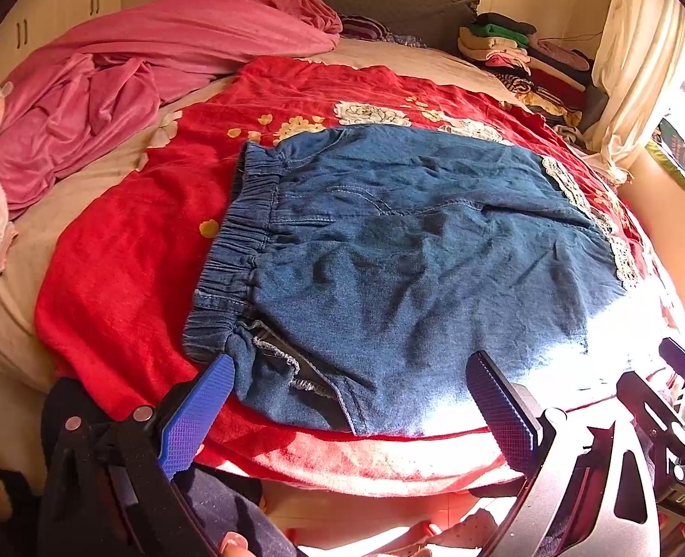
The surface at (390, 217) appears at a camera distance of 22.0 cm.
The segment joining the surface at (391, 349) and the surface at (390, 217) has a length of 10.5 cm.
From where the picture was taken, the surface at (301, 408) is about 14.5 cm away.
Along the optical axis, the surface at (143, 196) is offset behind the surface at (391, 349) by 6.1 cm.
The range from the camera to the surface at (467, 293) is 19.4 cm.
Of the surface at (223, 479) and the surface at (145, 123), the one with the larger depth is the surface at (145, 123).
